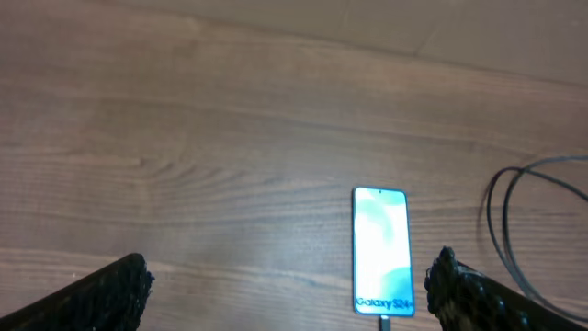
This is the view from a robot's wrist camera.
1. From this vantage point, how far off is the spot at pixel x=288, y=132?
16.9 in
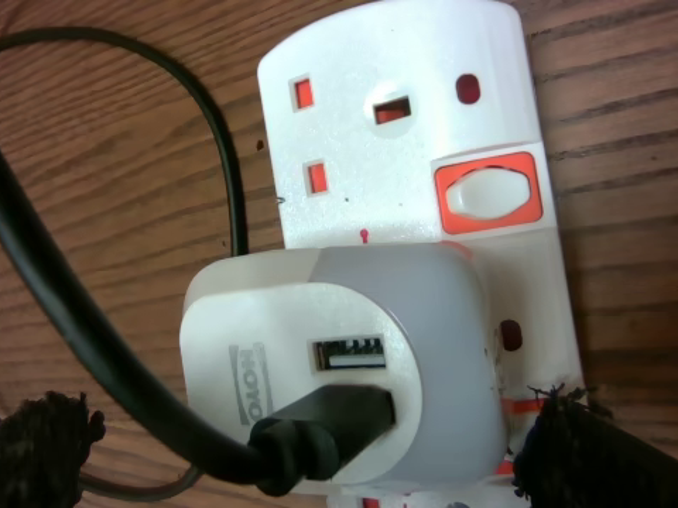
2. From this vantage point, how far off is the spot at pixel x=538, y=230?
4.0 in
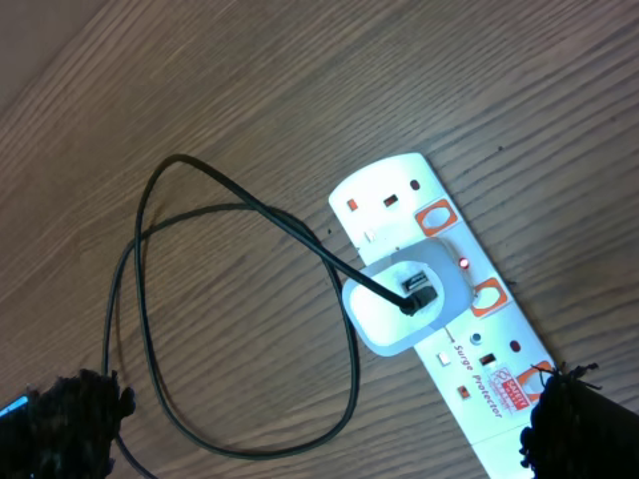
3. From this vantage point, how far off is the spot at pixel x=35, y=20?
14.4 in
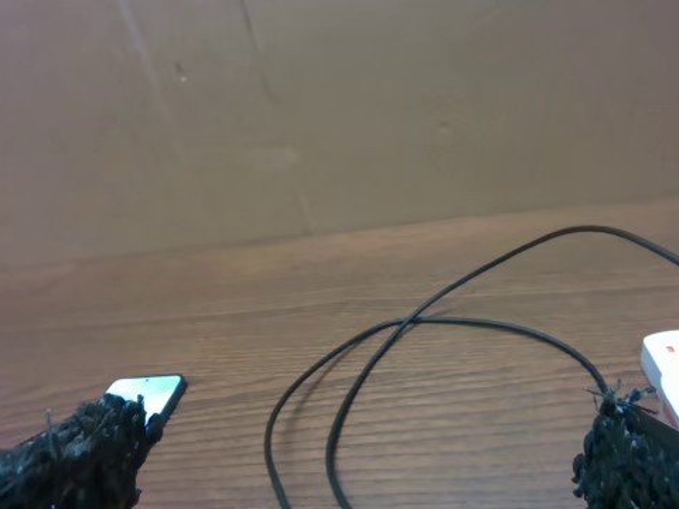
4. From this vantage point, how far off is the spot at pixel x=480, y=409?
12.5 in
